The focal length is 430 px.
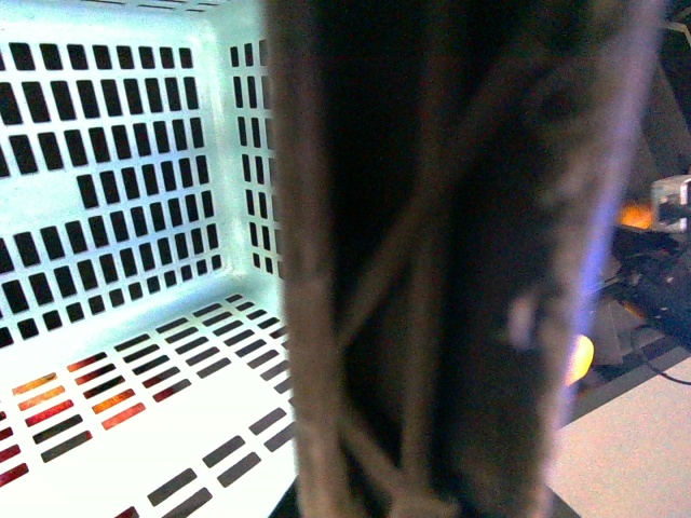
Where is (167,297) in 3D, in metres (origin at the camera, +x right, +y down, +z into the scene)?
(-0.134, 0.024, 0.324)

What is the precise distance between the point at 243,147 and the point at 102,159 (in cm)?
8.9

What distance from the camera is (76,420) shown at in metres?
0.240

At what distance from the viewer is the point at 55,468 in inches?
8.43

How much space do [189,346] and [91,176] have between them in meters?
0.125

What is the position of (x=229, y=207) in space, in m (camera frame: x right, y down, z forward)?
(-0.088, -0.044, 0.328)

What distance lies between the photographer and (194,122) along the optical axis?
300 mm

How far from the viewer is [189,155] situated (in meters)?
0.308

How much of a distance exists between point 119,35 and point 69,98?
4.8 centimetres

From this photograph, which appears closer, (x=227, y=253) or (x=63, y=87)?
(x=63, y=87)

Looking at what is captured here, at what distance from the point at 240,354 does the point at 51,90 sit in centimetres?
19.0

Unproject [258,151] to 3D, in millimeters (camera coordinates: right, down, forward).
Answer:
(-58, -76, 290)

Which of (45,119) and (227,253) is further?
(227,253)

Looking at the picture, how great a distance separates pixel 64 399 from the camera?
25.0cm

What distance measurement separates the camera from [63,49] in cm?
23.9

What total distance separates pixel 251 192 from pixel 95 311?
0.441ft

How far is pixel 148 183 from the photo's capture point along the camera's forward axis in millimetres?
295

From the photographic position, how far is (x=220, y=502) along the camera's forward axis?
202 millimetres

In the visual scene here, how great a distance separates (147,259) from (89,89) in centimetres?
11.5

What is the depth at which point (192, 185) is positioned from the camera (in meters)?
0.317
